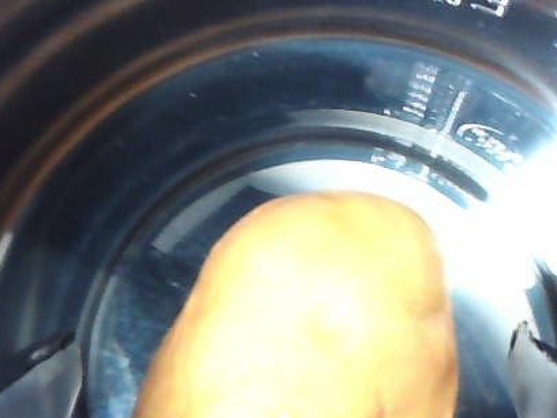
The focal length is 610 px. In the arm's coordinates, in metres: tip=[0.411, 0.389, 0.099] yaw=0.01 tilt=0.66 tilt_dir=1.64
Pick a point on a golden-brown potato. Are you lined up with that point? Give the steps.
Golden-brown potato: at (299, 365)
Spot straight below the gripper: (295, 346)
Error right in the image: about 0.002 m
Error up in the image: about -0.006 m
Image right, in the arm's axes = (cos(yaw), sin(yaw)) = (cos(0.01), sin(0.01)) = (1.000, 0.010)
Image up, in the arm's axes = (-sin(yaw), cos(yaw)) = (-0.010, 1.000)
Move = error right * image right + error up * image up = 0.002 * (1.000, 0.010) + (-0.006) * (-0.010, 1.000) = (0.002, -0.006) m
Target = tip + move = (0.411, 0.389) + (0.002, -0.006) = (0.413, 0.383) m
Distance to move = sqrt(0.002^2 + (-0.006)^2) = 0.006 m
Lined up (within 0.02 m)? 0.006 < 0.02, so yes
